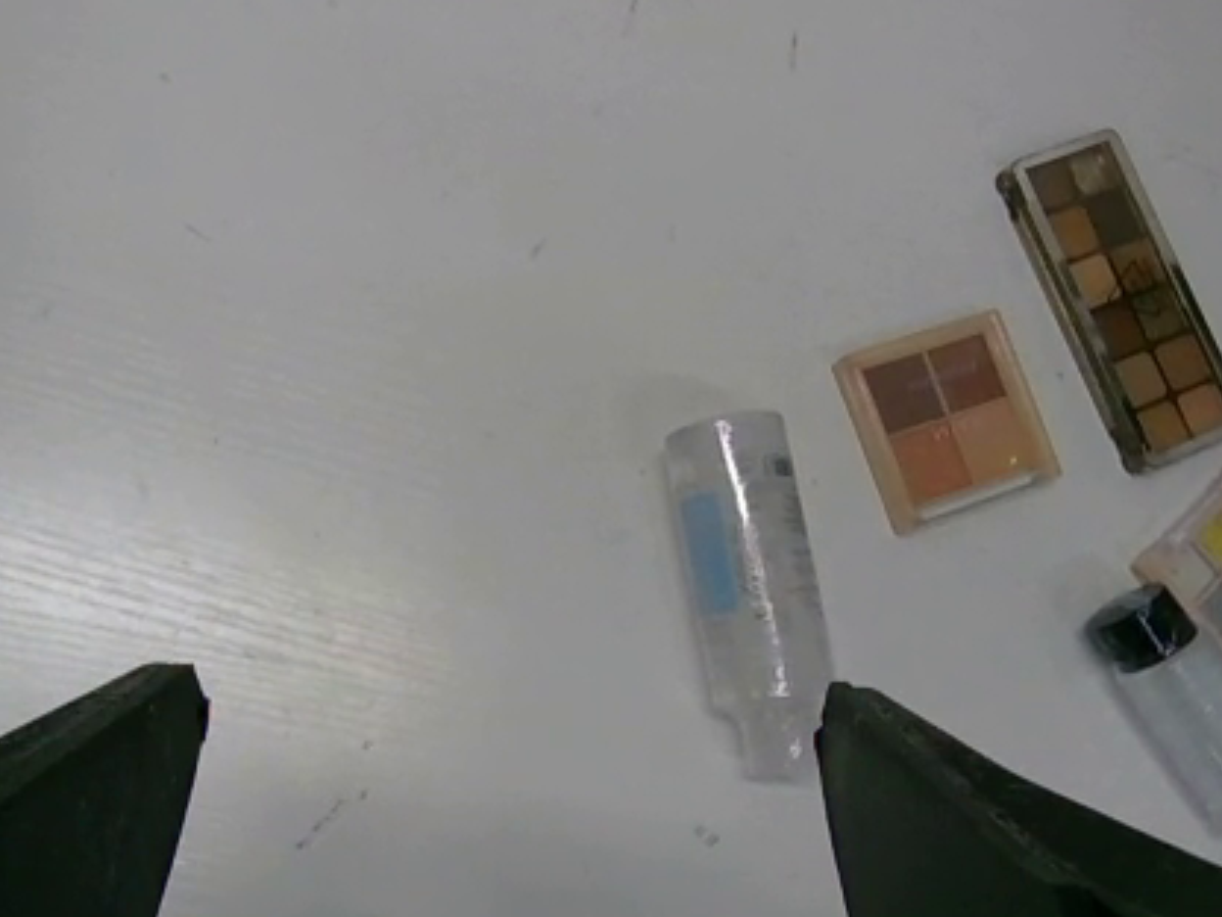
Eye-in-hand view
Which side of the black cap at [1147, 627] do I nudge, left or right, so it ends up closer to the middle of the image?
Right
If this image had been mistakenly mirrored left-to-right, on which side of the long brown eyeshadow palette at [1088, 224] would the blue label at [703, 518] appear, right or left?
Right
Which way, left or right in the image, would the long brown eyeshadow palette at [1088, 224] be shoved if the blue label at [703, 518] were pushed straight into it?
Right
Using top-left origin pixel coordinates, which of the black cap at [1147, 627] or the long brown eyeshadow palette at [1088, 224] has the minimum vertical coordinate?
The long brown eyeshadow palette
